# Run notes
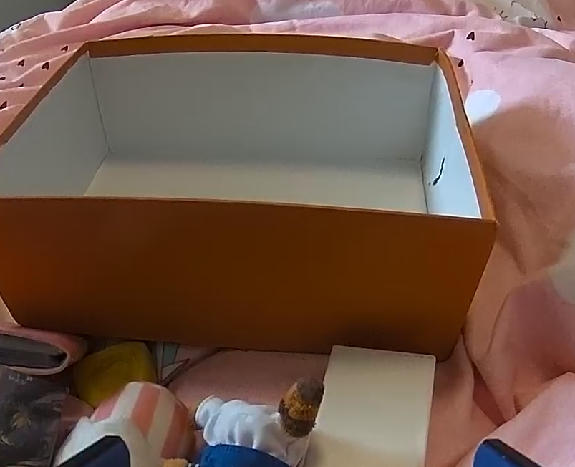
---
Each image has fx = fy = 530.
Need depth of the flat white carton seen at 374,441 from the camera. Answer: 10 inches
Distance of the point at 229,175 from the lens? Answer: 18 inches
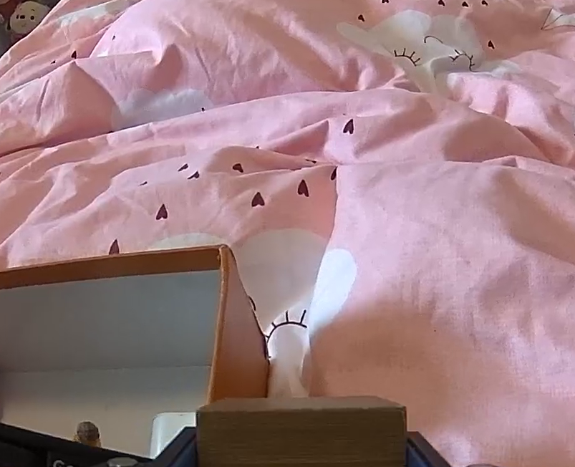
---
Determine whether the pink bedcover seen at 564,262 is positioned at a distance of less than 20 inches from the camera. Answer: yes
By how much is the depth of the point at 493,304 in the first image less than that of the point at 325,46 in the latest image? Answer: 10 inches
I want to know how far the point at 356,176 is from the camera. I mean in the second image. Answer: 15 inches
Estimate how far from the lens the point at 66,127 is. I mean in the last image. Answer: 25 inches
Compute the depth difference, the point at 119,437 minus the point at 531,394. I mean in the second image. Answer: 4 inches
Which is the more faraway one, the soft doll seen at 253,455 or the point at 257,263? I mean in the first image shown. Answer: the point at 257,263
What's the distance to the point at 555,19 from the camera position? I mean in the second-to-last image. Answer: 29 inches
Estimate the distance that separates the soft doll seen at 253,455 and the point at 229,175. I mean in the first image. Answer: 11 inches
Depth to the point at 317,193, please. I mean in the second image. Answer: 17 inches
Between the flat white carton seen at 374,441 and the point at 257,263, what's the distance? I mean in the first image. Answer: 4 inches
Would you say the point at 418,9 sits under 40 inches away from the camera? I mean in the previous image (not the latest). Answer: yes
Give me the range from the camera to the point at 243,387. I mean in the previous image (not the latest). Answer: 12 inches
